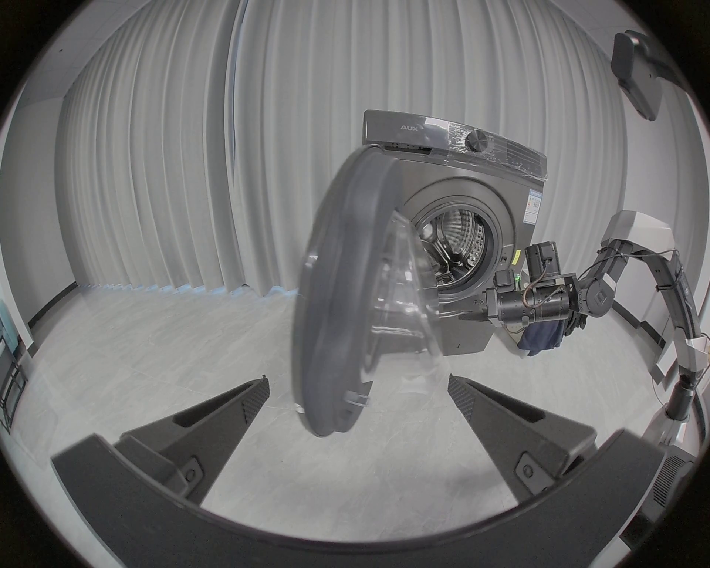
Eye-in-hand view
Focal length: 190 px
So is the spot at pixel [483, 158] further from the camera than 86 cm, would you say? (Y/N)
N
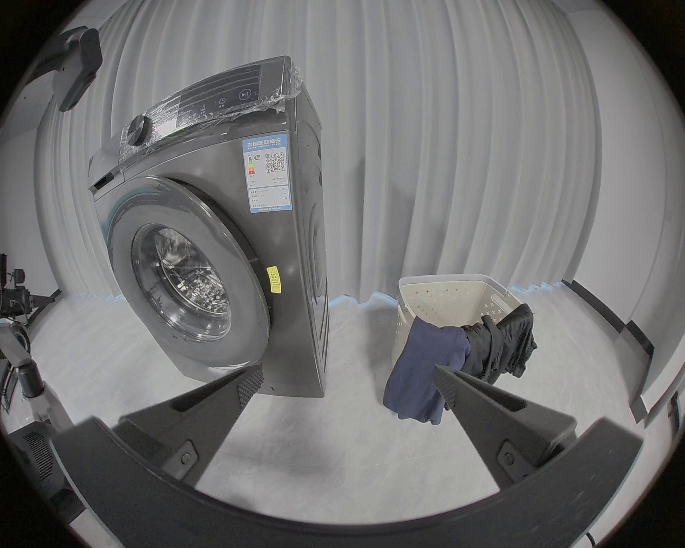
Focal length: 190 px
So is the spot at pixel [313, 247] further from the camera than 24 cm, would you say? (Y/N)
Y
